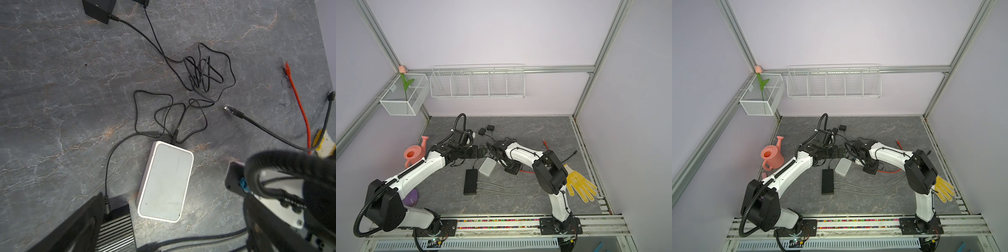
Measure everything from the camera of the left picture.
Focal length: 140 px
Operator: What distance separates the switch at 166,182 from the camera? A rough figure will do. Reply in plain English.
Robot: About 0.22 metres.
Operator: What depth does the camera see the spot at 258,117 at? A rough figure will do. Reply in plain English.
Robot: Looks like 0.33 metres.
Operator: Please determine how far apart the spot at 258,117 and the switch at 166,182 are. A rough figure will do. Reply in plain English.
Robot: Roughly 0.26 metres in a straight line.
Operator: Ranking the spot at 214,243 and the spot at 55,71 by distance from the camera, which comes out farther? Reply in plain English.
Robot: The spot at 214,243 lies farther out.
